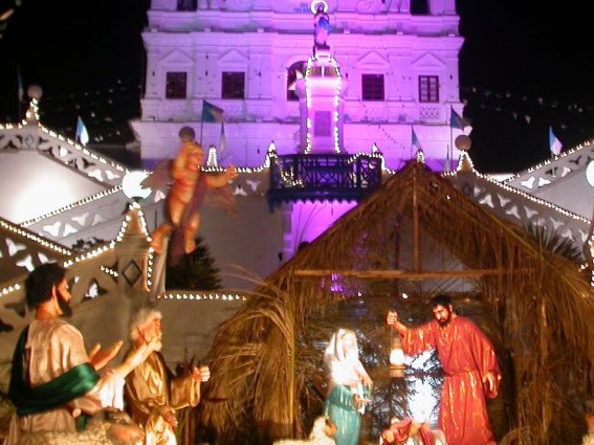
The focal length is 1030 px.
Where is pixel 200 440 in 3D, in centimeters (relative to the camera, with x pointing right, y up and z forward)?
(-104, -236, 1140)

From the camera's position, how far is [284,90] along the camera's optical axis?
34975mm

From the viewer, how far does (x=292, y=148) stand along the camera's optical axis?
33716 mm

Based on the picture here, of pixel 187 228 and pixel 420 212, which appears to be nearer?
pixel 420 212

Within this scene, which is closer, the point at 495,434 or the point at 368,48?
the point at 495,434

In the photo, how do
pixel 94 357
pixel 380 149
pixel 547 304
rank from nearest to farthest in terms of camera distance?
pixel 94 357, pixel 547 304, pixel 380 149

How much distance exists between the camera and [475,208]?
11.5 meters

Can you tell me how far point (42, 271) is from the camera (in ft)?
26.0

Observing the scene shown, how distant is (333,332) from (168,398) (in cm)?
263

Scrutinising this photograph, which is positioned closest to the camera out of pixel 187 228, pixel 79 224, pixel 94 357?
pixel 94 357

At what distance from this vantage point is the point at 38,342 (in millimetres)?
7643

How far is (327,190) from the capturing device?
2328 cm

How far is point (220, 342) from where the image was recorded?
11.2 m

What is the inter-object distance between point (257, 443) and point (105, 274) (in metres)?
3.16

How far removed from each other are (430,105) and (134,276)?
23.9m

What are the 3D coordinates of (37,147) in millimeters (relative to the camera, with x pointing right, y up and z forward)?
(-6337, 1858, 25511)

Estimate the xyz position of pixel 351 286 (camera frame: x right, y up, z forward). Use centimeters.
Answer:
(66, -77, 1242)

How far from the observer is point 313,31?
35487 millimetres

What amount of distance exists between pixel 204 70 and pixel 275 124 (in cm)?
330

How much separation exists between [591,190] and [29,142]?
13.6m

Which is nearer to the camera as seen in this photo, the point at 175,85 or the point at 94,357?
the point at 94,357

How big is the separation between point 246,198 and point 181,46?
45.0 feet

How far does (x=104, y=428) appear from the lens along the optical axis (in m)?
7.62
